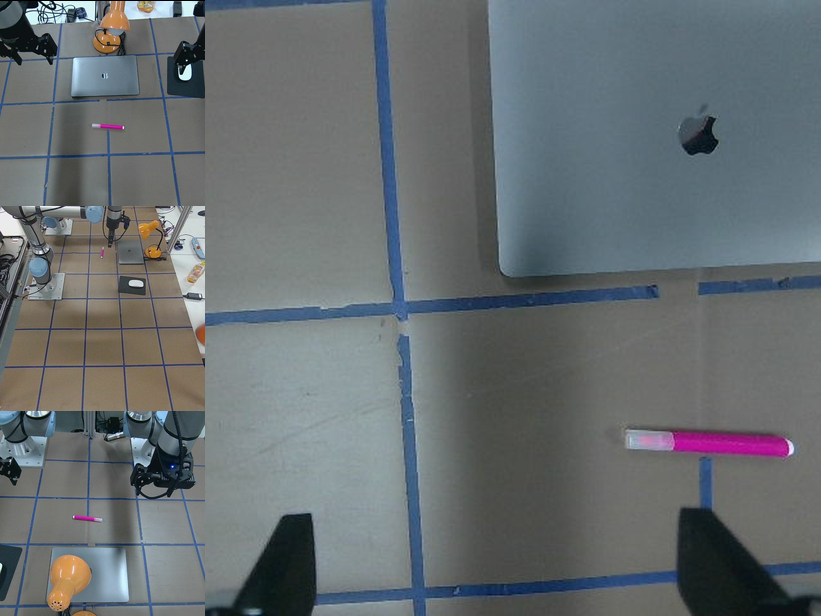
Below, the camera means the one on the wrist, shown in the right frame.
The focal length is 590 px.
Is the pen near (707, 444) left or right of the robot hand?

The pen near (707, 444)? right.

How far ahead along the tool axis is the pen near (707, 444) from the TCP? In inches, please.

12.0in more.

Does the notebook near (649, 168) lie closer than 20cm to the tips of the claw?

No

